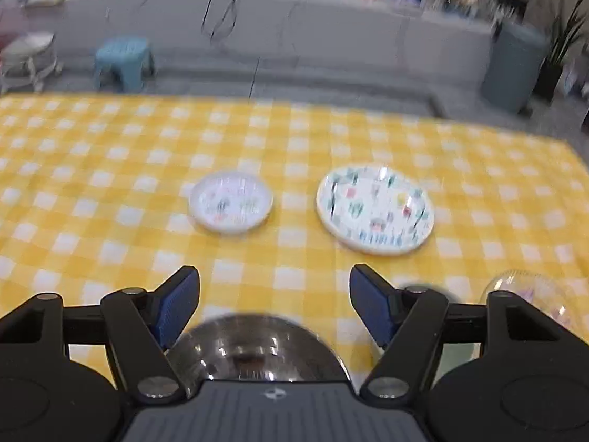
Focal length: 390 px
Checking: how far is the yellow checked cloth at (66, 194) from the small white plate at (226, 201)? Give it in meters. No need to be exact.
My estimate is 0.21 meters.
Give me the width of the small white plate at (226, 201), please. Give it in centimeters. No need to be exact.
Something like 10 centimeters.
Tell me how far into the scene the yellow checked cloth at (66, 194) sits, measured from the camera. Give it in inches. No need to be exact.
Around 18 inches.
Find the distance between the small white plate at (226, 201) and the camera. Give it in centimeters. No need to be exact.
47 centimeters or so.
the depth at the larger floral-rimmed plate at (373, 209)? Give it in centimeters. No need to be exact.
About 47 centimeters.
